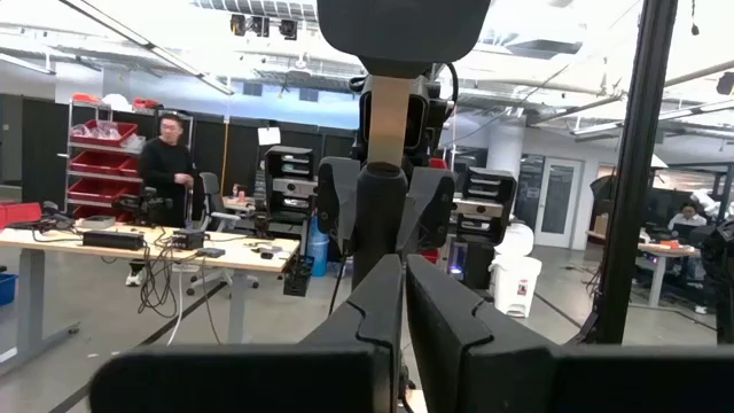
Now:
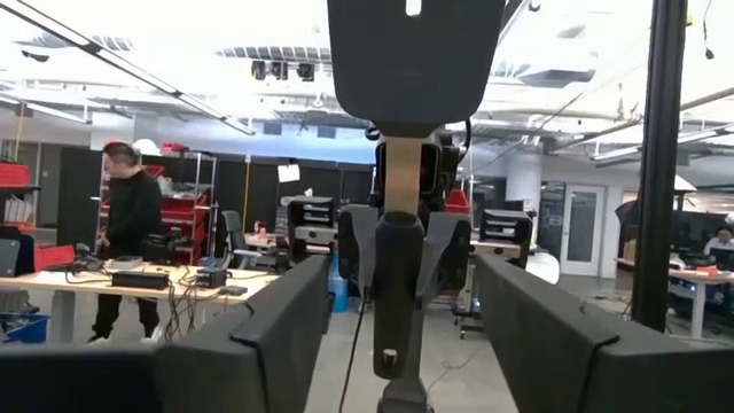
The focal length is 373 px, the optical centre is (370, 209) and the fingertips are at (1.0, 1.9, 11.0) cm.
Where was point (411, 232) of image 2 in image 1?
[394, 183]
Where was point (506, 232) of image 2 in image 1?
[489, 191]
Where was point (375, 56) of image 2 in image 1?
out of view
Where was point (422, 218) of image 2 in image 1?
[406, 171]
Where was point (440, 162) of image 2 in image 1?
[427, 116]
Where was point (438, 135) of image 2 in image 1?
[426, 87]
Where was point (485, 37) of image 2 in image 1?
out of view
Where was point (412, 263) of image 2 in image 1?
[393, 217]
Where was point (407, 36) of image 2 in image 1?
out of view
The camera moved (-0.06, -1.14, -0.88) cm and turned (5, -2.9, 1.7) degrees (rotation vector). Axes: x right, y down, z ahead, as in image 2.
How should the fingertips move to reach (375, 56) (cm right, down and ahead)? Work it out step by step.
Same point in image 1: out of view, so can't triangulate
Depth by eye ≈ 14.7 cm
Right of the camera = (x - centre x) × depth / focal length = (375 - 370) × 14.7 / 373 = 0.2 cm
Down from the camera = (y - centre y) × depth / focal length = (56 - 209) × 14.7 / 373 = -6.0 cm
From the fingertips = (right, down, depth) - fingertips = (0.2, -6.0, 14.7) - (1.0, 1.9, 11.0) = (-0.8, -7.9, 3.7) cm
Between the fingers? no
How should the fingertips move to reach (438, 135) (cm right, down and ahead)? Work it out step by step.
Same point in image 1: (426, 87)
Lens distortion: small, but the shift is too small to rely on once the turn is undone
Depth by eye ≈ 27.5 cm
Right of the camera = (x - centre x) × depth / focal length = (438 - 370) × 27.5 / 373 = 5.0 cm
Down from the camera = (y - centre y) × depth / focal length = (135 - 209) × 27.5 / 373 = -5.5 cm
From the fingertips = (right, down, depth) - fingertips = (5.0, -5.5, 27.5) - (1.0, 1.9, 11.0) = (4.0, -7.4, 16.5) cm
Between the fingers? no
